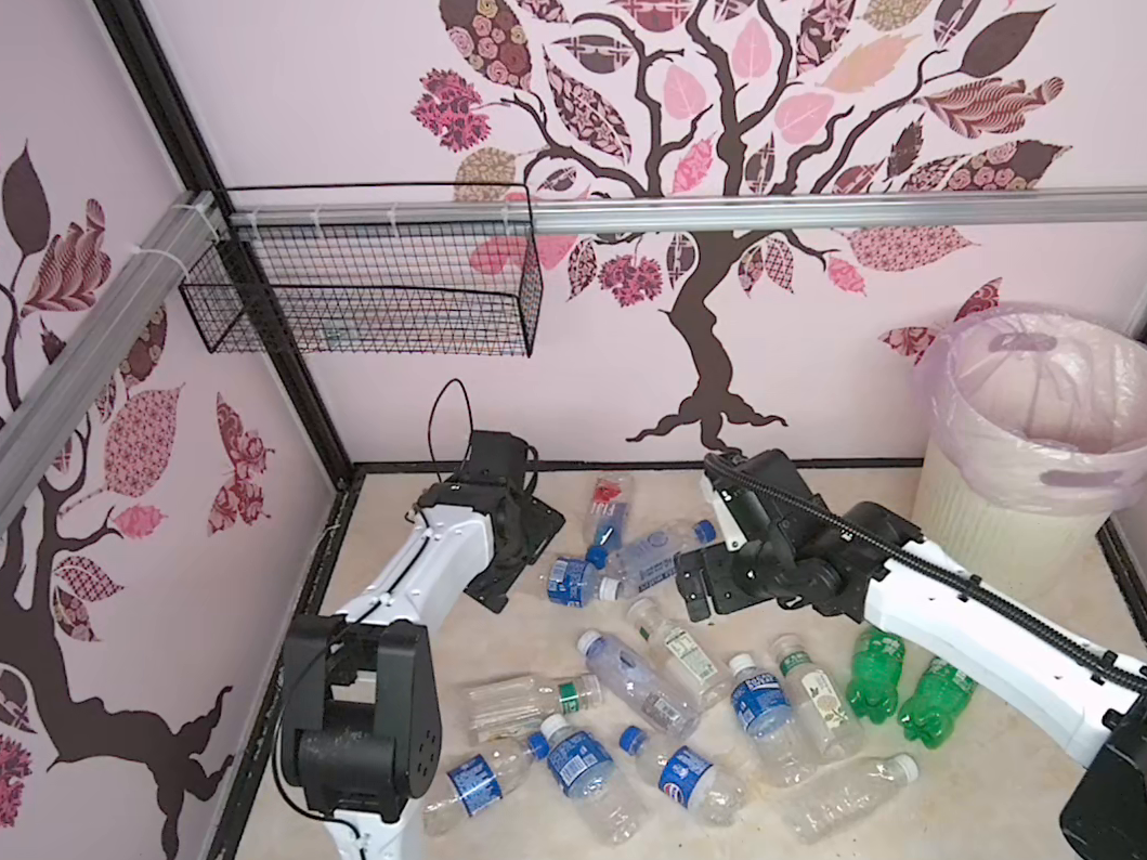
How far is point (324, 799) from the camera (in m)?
0.555
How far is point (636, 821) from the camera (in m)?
0.855
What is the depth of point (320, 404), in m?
1.149
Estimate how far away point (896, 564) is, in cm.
56.3
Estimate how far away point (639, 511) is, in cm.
118.2
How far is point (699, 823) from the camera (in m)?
0.877
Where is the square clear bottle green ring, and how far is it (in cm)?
(506, 706), 95.3 cm
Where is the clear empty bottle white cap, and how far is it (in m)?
(811, 809), 0.881 m
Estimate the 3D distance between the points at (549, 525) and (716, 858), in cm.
41.2
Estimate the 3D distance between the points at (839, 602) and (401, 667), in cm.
31.8
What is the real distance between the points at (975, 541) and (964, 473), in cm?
10.7
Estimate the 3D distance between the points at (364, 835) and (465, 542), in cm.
23.5
